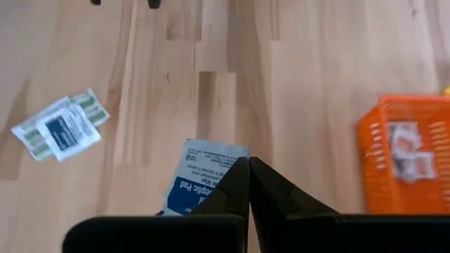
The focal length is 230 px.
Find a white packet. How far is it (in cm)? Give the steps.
Location: (66, 128)
Edge pixels: (46, 143), (88, 118)
Span in the image = sqrt((88 - 46)^2 + (143 - 118)^2) = 49 px
Real span: about 5.0 cm
Distance from the camera = focal length * real span / span in the image = 230 * 5.0 / 49 = 23.5 cm
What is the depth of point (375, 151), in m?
0.235
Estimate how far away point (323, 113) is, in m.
0.276
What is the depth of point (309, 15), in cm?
30.3
